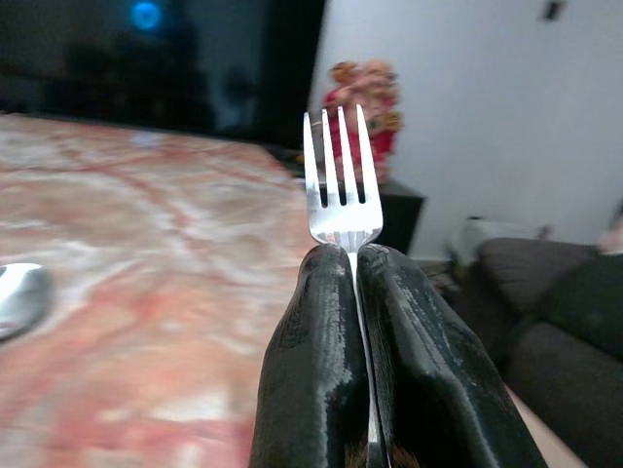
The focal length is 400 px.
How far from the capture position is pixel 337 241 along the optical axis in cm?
11.6

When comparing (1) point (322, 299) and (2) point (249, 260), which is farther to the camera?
(2) point (249, 260)

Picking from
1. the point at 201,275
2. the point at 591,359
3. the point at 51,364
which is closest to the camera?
the point at 51,364

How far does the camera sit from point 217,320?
259mm

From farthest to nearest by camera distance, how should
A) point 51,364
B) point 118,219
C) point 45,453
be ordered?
1. point 118,219
2. point 51,364
3. point 45,453

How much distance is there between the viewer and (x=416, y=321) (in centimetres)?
6.4

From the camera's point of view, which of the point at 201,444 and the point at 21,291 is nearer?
the point at 201,444

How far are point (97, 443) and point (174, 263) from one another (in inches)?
6.41

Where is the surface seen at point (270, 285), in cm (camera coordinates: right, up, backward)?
(-3.1, -4.6, -31.4)

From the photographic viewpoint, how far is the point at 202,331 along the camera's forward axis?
245 millimetres

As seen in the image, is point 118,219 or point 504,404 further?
point 118,219

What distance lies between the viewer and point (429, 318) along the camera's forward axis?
0.212 ft

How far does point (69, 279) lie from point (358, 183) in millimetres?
225

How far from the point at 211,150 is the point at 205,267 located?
44.9cm

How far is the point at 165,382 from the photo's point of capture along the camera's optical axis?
20.4 cm

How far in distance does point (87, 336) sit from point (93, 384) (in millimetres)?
37

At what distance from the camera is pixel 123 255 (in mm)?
313

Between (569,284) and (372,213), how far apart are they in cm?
88.4

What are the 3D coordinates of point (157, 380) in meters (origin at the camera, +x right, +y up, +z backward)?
(-0.079, -0.080, -0.204)

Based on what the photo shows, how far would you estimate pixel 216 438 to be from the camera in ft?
0.59

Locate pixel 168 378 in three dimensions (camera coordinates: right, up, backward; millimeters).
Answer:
(-74, -80, -206)

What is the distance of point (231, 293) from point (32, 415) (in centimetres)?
13.9

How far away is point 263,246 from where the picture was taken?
0.38 metres
